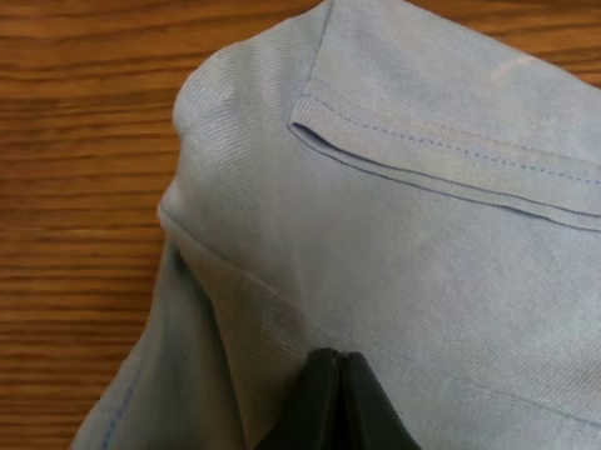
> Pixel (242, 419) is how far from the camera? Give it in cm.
10.2 cm
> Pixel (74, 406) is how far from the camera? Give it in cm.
10.2 cm
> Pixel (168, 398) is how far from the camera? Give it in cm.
10.2 cm
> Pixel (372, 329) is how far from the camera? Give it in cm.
10.3 cm
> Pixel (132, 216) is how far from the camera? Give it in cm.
11.3 cm
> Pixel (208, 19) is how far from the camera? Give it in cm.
12.8 cm
